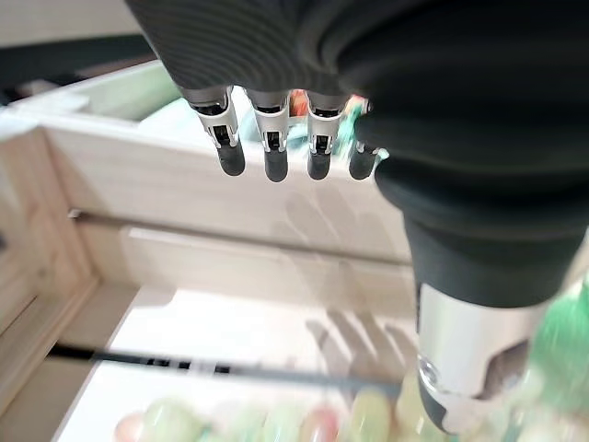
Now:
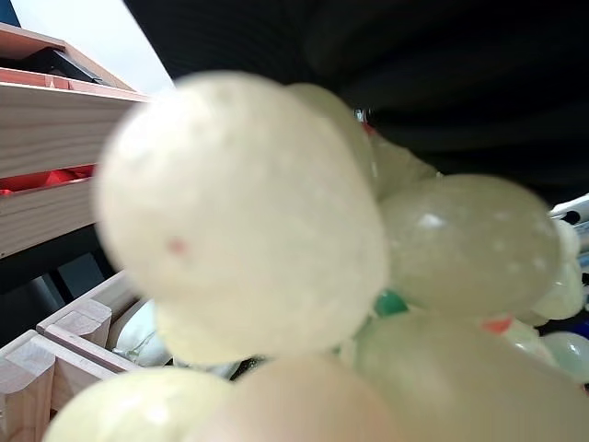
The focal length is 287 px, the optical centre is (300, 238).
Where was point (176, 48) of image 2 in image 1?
out of view
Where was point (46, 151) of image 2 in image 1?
out of view
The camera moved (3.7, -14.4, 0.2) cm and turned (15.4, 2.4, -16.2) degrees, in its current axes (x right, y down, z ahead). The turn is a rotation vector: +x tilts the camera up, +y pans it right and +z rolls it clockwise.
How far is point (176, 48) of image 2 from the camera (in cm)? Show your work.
Match in image 1: out of view, so can't triangulate
Depth ≈ 6.5 cm
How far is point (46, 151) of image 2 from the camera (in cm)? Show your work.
Match in image 1: out of view, so can't triangulate
Depth ≈ 23.4 cm
